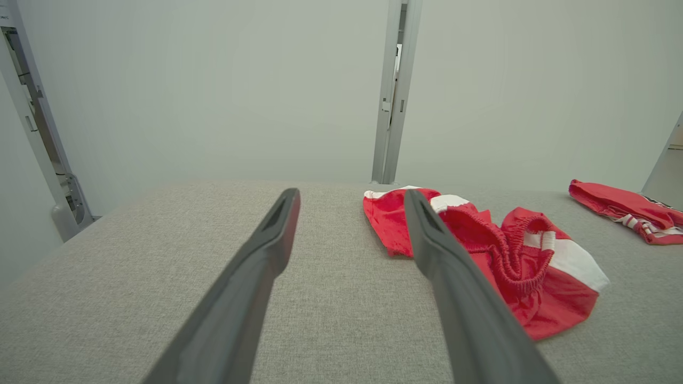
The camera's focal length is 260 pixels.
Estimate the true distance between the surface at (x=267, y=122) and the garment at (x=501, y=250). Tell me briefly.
I'd say 69.6 cm.
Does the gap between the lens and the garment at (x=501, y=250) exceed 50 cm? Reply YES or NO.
NO.
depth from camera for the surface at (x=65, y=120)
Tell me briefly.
It's about 75.9 cm away.
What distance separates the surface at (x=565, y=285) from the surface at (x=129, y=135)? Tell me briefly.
Roughly 106.1 cm.
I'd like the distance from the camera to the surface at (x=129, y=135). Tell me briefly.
About 78.6 cm from the camera.
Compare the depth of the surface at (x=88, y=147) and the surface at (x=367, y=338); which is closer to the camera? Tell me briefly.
Going with the surface at (x=367, y=338).
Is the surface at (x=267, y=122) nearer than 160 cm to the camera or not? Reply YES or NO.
YES.
